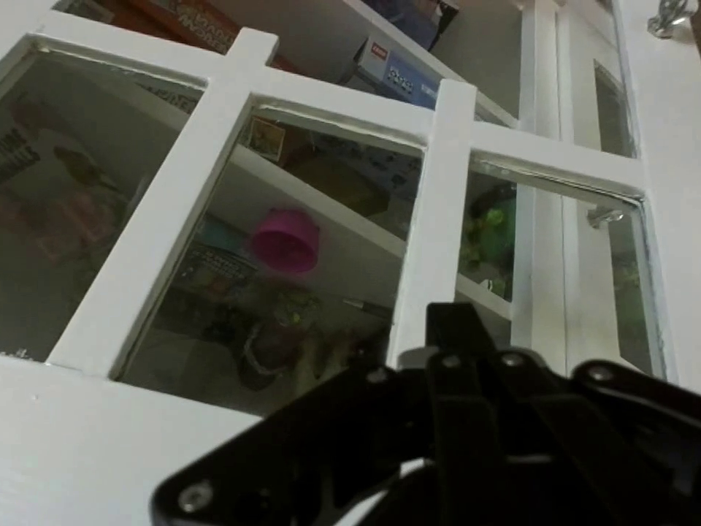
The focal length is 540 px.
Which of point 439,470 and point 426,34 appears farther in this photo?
point 426,34

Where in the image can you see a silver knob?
(674,16)

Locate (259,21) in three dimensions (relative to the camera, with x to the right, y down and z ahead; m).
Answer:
(-0.110, -0.293, 0.653)

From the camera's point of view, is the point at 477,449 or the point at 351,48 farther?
the point at 351,48

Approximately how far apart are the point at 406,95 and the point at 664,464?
23.17 inches

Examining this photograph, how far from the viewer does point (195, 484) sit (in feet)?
0.287

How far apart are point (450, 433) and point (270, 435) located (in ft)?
0.109

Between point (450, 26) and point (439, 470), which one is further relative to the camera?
point (450, 26)

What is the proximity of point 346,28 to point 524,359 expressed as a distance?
59.3cm

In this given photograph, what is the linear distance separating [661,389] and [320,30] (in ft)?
2.038

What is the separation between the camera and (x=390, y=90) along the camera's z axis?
2.070ft

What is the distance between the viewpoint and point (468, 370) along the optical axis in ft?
0.403

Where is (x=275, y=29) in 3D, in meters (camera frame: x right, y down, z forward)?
(-0.091, -0.285, 0.657)

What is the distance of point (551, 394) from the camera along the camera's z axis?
0.349 ft

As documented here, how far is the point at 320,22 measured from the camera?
0.635 meters

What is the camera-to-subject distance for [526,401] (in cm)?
10.5

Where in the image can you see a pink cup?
(285, 241)

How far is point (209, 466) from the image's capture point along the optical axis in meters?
0.092

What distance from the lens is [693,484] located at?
0.336 ft
